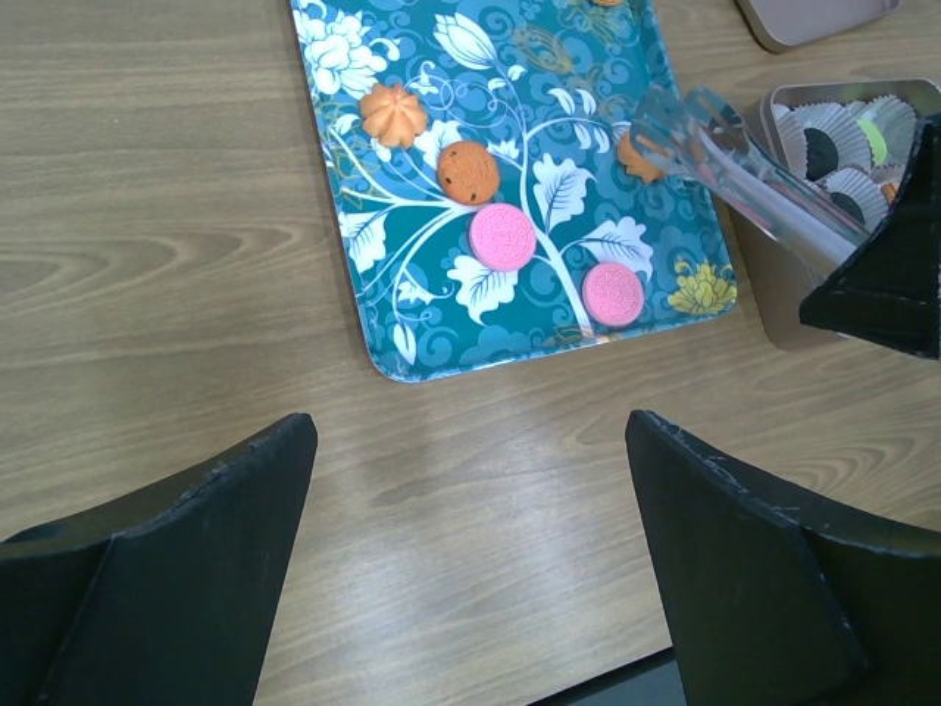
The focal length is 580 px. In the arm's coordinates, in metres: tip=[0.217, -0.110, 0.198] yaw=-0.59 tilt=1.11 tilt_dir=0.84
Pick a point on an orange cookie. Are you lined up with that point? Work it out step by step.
Orange cookie: at (635, 153)
Spot straight below the gripper: (381, 454)
Error right in the image: about 0.170 m
Error up in the image: about 0.209 m
Image right, in the arm's axes = (cos(yaw), sin(yaw)) = (cos(-0.59), sin(-0.59)) = (0.831, -0.556)
Image up, in the arm's axes = (-sin(yaw), cos(yaw)) = (0.556, 0.831)
Move = error right * image right + error up * image up = 0.170 * (0.831, -0.556) + 0.209 * (0.556, 0.831) = (0.257, 0.079) m
New position = tip + move = (0.217, -0.110) + (0.257, 0.079) = (0.474, -0.031) m
Length of the move = sqrt(0.257^2 + 0.079^2) = 0.269 m
Lined up (within 0.02 m)? 0.269 >= 0.02, so no
